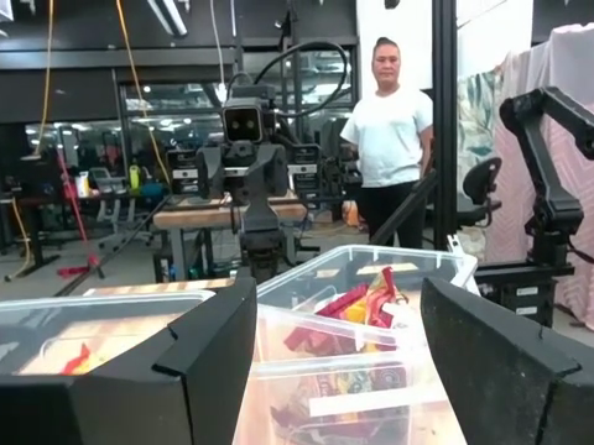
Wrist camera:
From the viewpoint of this photo, point (x=331, y=386) is 27.4 centimeters away.
From the viewpoint of this photo, point (x=17, y=32) is 414.4 centimeters away.
From the viewpoint of this photo, point (x=202, y=409) is 6.6 centimeters away.
From the viewpoint of this photo, point (x=378, y=130) is 223.1 centimeters away.
From the viewpoint of this photo, point (x=222, y=181) is 48.0 centimeters away.
From the viewpoint of this photo, point (x=545, y=335) is 7.0 centimeters away.
